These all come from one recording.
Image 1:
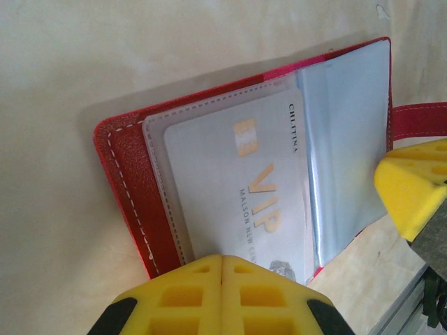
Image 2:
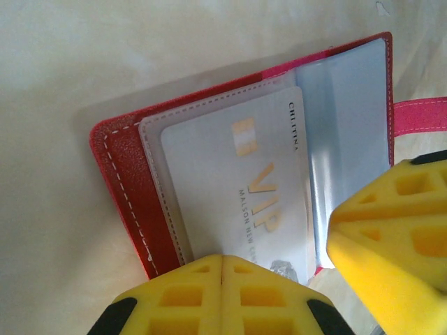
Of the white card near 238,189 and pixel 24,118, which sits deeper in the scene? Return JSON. {"answer": "white card near 238,189"}
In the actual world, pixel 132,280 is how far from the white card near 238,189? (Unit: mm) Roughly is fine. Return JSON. {"answer_mm": 43}
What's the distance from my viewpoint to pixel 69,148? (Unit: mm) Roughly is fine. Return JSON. {"answer_mm": 68}
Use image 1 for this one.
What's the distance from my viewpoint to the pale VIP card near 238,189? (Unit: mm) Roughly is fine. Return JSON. {"answer_mm": 91}
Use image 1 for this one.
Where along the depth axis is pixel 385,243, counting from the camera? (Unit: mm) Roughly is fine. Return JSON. {"answer_mm": 195}
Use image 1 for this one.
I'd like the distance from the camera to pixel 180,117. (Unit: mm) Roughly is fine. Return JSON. {"answer_mm": 76}
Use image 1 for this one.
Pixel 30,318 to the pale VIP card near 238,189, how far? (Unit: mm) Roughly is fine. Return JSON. {"answer_mm": 66}
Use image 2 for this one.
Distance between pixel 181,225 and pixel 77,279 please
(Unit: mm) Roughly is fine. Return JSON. {"answer_mm": 31}
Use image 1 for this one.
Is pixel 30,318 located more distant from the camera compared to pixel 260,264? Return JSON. {"answer": false}
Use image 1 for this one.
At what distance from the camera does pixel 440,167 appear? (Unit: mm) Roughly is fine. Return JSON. {"answer_mm": 121}
